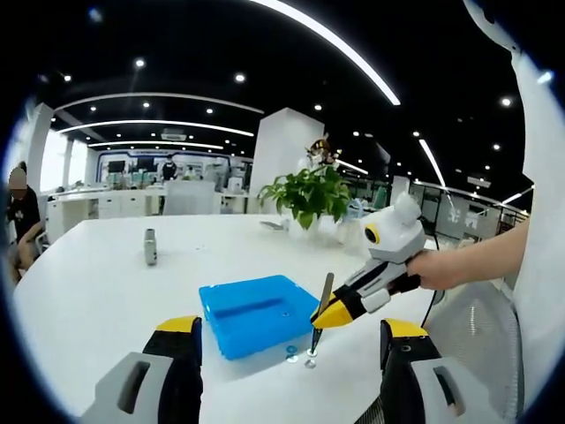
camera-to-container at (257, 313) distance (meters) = 0.303
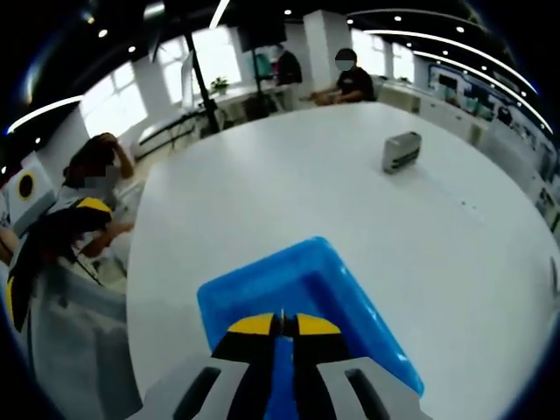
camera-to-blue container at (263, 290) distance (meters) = 0.174
